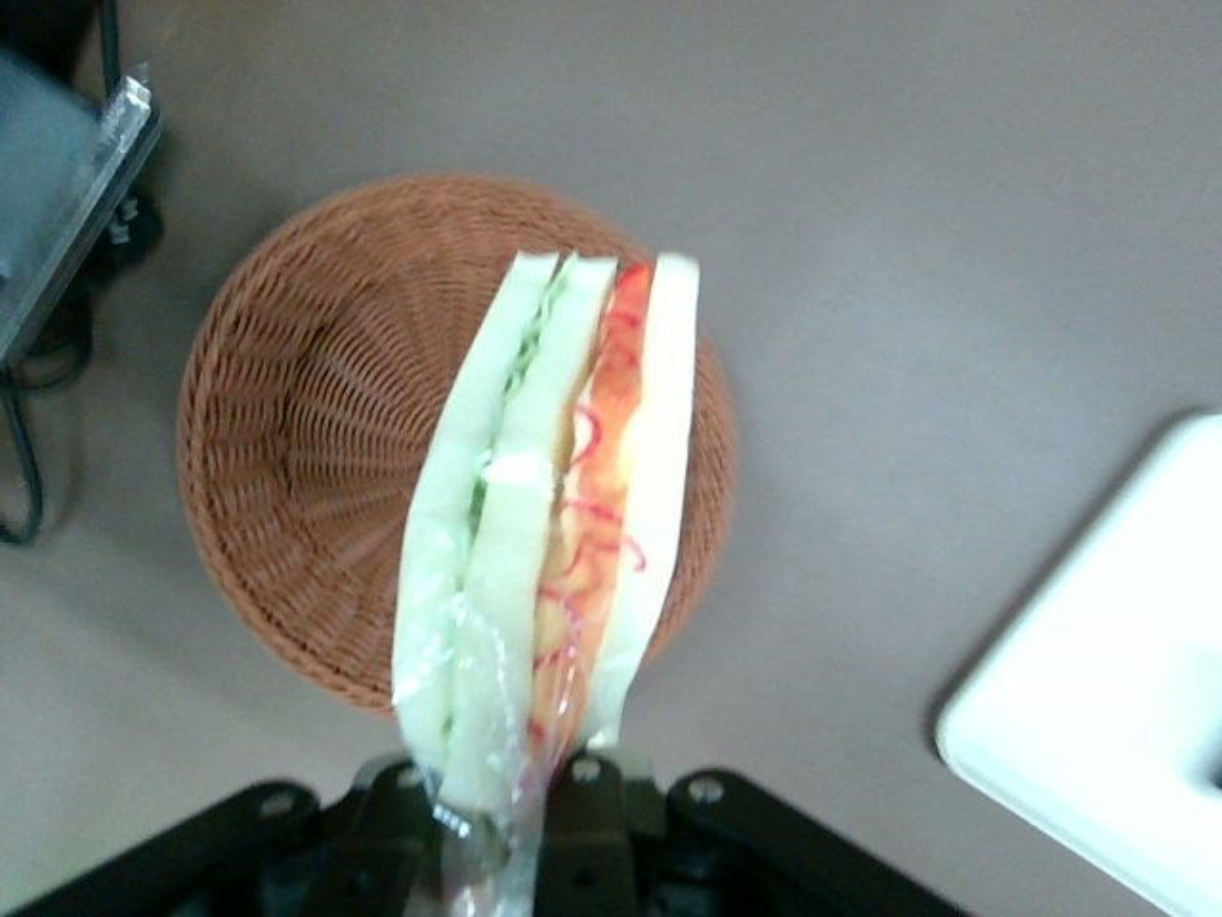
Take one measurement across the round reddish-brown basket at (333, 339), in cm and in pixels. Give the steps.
True size ≈ 27.3 cm
Edge pixels: (240, 613), (487, 178)
Size in the image = √((487 − 240)² + (613 − 178)²) = 500 px
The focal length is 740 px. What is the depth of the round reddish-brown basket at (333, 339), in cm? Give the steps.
Depth = focal length × true size ÷ size in the image = 740 × 27.3 ÷ 500 = 40.4 cm
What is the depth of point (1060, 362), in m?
0.421
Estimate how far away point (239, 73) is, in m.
0.408
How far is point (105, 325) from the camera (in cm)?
43.5
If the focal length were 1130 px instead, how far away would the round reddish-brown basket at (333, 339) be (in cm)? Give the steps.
Depth = focal length × true size ÷ size in the image = 1130 × 27.3 ÷ 500 = 61.7 cm
